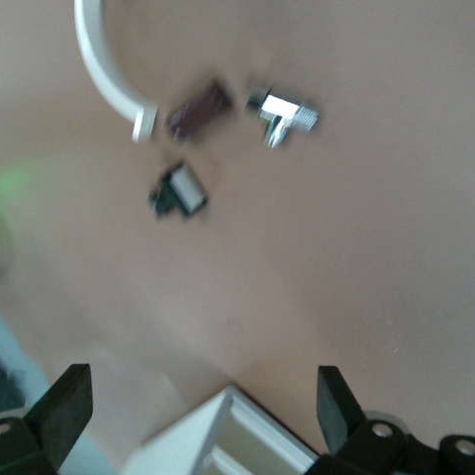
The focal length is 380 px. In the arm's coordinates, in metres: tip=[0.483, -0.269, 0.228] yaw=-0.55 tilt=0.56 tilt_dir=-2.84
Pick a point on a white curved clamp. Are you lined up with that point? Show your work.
White curved clamp: pixel (119, 93)
Spot straight below the gripper: (313, 194)
Gap right in the picture ~ -0.190 m
Gap up in the picture ~ 0.084 m
Picture right, in the arm's axes = (cos(yaw), sin(yaw)) = (cos(-0.55), sin(-0.55)) = (0.853, -0.523)
Picture up, in the arm's axes = (-sin(yaw), cos(yaw)) = (0.523, 0.853)
Move = gap right * picture right + gap up * picture up = -0.190 * (0.853, -0.523) + 0.084 * (0.523, 0.853) = (-0.118, 0.171) m
Target = tip + move = (0.483, -0.269) + (-0.118, 0.171) = (0.365, -0.098) m
Distance to move = sqrt((-0.118)**2 + 0.171**2) = 0.208 m
Lined up (within 0.02 m)? 0.208 >= 0.02, so no
